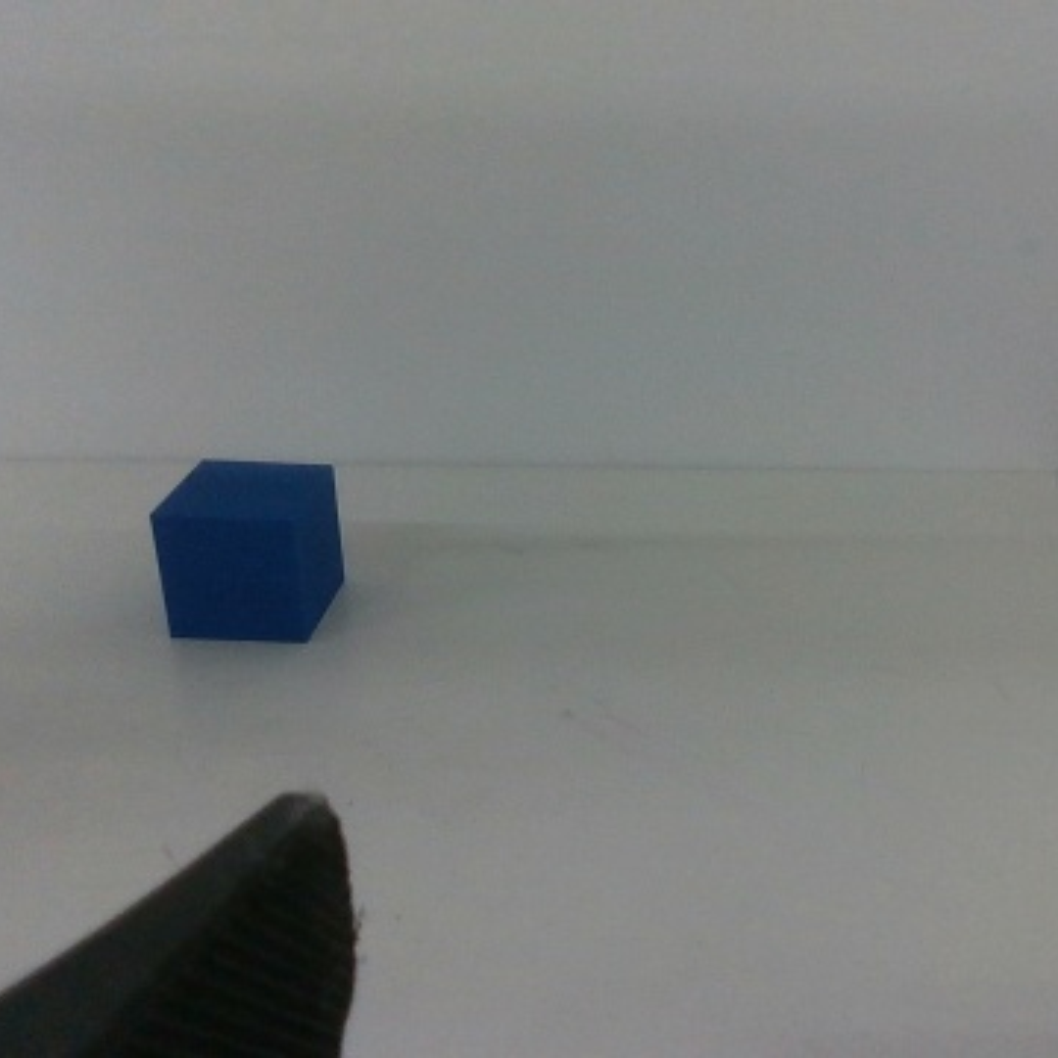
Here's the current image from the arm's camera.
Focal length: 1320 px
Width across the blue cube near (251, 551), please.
about 7.0 centimeters
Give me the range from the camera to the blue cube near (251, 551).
about 48.1 centimeters
